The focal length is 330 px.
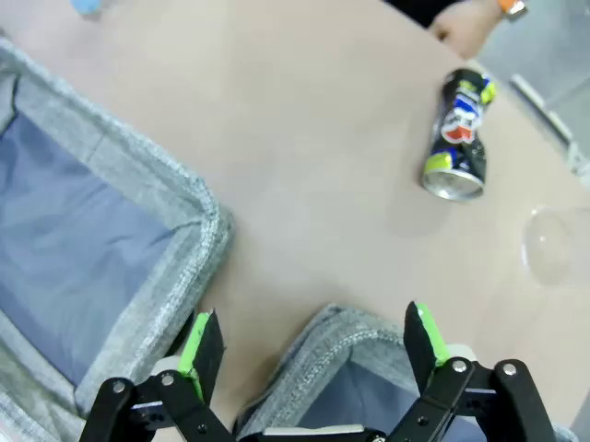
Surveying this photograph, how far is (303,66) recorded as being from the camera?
27.2 cm

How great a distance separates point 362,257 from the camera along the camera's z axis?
256 mm

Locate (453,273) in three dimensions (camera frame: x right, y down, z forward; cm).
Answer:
(13.6, 3.8, 26.3)

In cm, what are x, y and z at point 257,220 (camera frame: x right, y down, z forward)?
(-2.6, -0.6, 25.1)

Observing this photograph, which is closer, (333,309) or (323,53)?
(333,309)

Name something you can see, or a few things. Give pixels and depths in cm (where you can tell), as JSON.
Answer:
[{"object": "dark printed can", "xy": [458, 133], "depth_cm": 23.2}, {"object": "clear cup", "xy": [553, 243]}]

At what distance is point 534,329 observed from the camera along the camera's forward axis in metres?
0.268

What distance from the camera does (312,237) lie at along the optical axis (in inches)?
10.00

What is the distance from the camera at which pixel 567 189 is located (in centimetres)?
29.4

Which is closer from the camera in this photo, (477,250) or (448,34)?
(477,250)

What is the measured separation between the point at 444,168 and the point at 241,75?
7.11 inches

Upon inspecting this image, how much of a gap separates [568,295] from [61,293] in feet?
1.611

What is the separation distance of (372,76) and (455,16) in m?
0.230

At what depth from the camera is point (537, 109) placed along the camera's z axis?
4.357 feet

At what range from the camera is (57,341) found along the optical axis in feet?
0.703

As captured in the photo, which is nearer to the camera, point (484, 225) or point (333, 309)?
point (333, 309)

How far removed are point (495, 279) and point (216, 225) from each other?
250mm

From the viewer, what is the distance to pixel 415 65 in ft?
0.938
